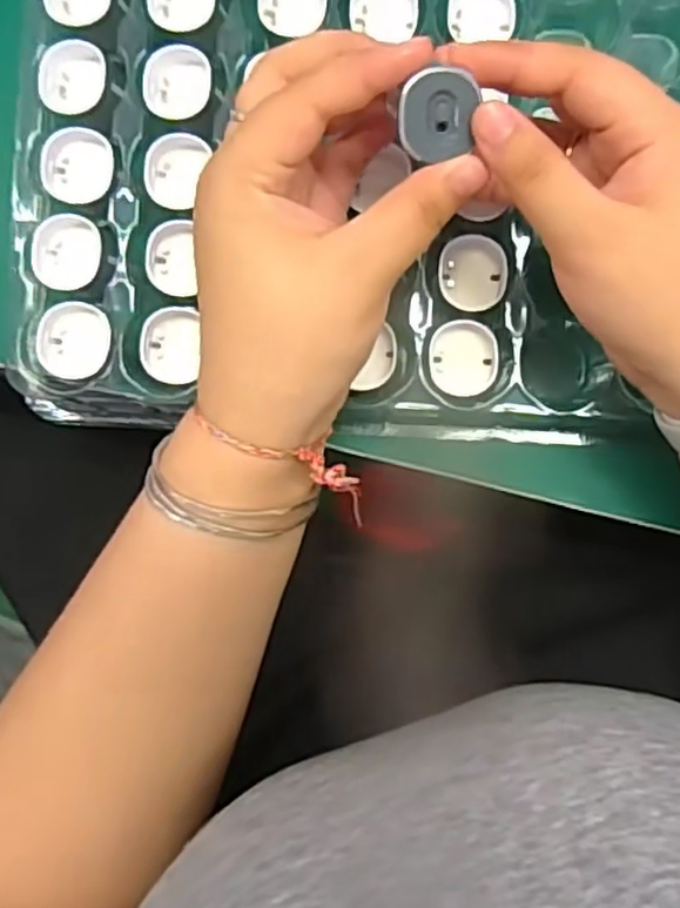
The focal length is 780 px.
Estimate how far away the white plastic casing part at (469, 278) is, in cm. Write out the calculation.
Endpoints: (473, 233), (473, 314)
Physical span ≈ 3.3 cm
Apparent span = 314 − 233 = 81 px
Depth = focal length × physical span / apparent span = 780 × 3.3 / 81 = 31.8 cm
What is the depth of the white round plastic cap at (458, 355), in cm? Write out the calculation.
Endpoints: (462, 319), (462, 400)
Physical span ≈ 3.4 cm
Apparent span = 400 − 319 = 81 px
Depth = focal length × physical span / apparent span = 780 × 3.4 / 81 = 32.7 cm
